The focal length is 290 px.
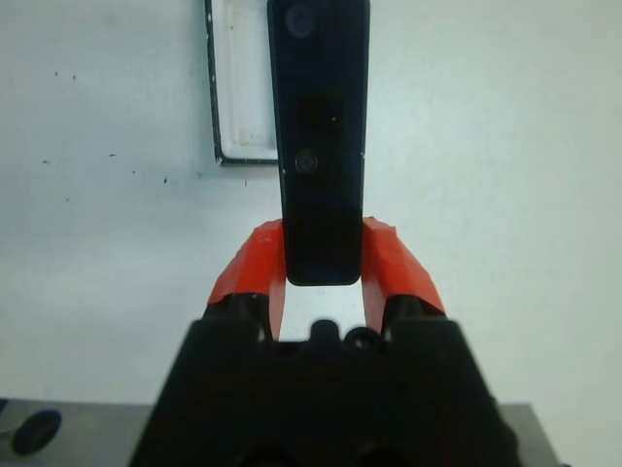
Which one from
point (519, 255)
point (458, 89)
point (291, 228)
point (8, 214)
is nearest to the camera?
point (291, 228)

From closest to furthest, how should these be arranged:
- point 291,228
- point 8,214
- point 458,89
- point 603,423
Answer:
point 291,228 < point 8,214 < point 458,89 < point 603,423

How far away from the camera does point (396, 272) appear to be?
84 millimetres

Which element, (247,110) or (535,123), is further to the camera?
(535,123)

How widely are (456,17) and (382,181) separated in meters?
0.127

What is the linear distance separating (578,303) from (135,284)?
0.386 m

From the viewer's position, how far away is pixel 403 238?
223 mm

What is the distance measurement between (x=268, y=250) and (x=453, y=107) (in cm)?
19.7

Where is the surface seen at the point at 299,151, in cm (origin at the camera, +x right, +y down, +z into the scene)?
(-0.7, -3.3, 9.6)

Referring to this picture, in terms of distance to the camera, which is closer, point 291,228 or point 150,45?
point 291,228

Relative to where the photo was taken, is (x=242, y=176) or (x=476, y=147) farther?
(x=476, y=147)

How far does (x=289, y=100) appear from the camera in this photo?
0.294 feet

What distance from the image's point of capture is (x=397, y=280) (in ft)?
0.265

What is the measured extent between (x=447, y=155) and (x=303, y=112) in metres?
0.167

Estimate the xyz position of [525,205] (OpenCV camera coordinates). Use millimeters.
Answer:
(174, -39, 245)

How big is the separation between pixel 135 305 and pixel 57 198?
0.251ft

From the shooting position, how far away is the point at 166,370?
0.196 metres

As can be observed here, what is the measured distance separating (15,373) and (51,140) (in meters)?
0.145

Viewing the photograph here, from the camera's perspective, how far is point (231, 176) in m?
0.186

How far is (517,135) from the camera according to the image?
232 mm

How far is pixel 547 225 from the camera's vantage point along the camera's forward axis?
25.5cm

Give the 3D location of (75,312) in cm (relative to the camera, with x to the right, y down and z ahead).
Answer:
(-15.2, 3.8, 17.8)

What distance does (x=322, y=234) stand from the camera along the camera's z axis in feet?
0.360
